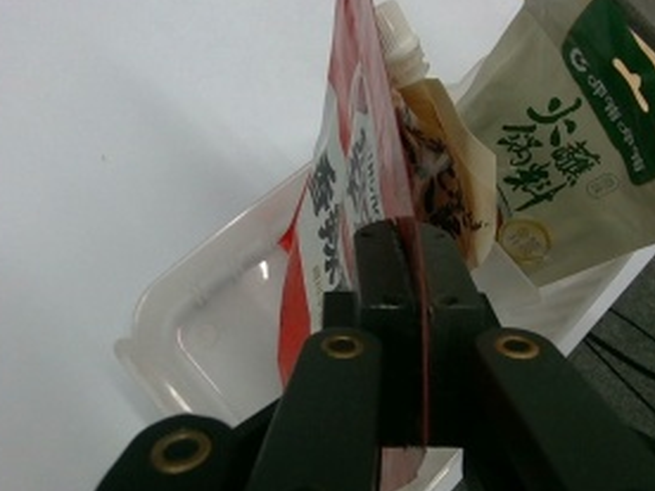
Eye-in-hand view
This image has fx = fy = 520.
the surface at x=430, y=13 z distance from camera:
15 inches
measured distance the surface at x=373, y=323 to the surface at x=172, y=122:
11 inches
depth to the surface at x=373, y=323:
3 inches
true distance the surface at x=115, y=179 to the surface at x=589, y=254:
10 inches
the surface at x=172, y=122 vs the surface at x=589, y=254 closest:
the surface at x=589, y=254
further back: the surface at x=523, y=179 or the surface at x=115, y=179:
the surface at x=115, y=179
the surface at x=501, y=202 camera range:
11 inches
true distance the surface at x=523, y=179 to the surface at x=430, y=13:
7 inches
